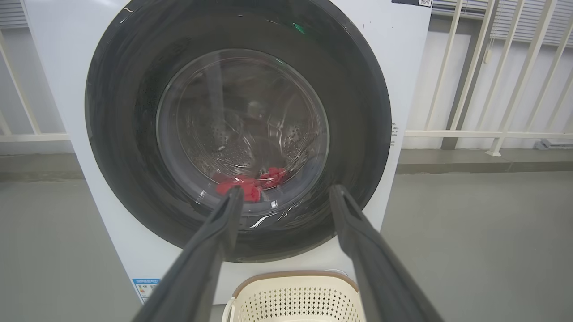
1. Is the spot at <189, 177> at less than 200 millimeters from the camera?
no
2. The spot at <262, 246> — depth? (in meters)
0.420 meters.
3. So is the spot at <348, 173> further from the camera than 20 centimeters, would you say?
yes
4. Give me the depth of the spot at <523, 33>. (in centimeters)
115.4 centimeters, roughly.
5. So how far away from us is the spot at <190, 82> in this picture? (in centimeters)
I'd say 36.0 centimeters.
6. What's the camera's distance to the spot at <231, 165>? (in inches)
The camera is 18.8 inches from the spot at <231, 165>.
